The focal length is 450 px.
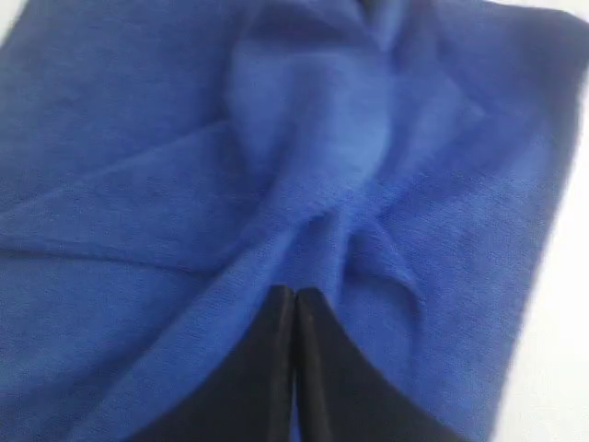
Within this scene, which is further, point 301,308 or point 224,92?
point 224,92

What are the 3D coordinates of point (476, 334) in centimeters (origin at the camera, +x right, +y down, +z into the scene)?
(7.8, 5.7, 19.5)

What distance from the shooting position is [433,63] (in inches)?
8.97

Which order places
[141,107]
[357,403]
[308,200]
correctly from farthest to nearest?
1. [141,107]
2. [308,200]
3. [357,403]

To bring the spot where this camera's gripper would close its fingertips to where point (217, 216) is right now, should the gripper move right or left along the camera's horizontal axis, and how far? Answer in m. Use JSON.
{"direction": "left", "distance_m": 0.033}

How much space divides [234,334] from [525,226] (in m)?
0.140

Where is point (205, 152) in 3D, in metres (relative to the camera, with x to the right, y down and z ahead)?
(-0.041, -0.023, 0.212)

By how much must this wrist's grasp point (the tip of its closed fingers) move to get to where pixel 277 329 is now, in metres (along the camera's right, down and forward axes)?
(-0.003, -0.006, -0.028)

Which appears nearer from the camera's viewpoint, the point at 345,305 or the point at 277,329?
the point at 277,329

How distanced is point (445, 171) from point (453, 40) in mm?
71

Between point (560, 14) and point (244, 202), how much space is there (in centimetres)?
19.0

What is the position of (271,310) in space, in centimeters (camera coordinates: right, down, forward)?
(-0.5, 2.4, 10.0)

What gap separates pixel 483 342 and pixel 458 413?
0.031 meters

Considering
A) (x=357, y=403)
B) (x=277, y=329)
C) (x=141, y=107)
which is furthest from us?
(x=141, y=107)

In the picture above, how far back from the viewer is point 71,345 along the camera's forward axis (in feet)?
0.604

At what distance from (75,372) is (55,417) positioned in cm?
1.8

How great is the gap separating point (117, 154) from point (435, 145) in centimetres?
15.0

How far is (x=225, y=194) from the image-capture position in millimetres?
206

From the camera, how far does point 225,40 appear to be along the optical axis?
229mm

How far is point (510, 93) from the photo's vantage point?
8.82 inches

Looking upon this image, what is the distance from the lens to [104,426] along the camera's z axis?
0.170 m

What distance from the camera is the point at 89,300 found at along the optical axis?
0.192 m

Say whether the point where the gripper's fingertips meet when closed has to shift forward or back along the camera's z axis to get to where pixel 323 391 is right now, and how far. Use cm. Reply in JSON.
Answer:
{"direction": "back", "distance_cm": 4.9}

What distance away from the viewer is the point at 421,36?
0.232m

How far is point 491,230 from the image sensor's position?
0.678 feet

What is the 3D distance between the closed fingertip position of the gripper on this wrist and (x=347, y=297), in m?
0.075
